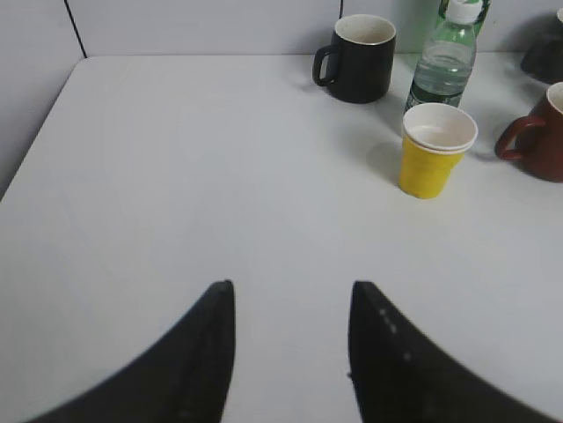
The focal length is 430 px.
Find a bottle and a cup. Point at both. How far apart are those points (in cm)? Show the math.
Bottle: pixel (444, 66), depth ~ 47.0 cm
Cup: pixel (361, 52), depth ~ 55.0 cm
Gap in the image plane ~ 8.6 cm
Depth gap = 55.0 - 47.0 = 8.0 cm
Total distance = sqrt(gap in the image plane**2 + depth gap**2) = sqrt(8.6**2 + 8.0**2) = 11.7 cm
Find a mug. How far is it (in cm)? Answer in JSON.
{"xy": [538, 150], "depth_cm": 48.2}
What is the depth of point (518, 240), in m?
0.43
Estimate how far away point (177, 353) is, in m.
0.08
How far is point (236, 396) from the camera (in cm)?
32.8
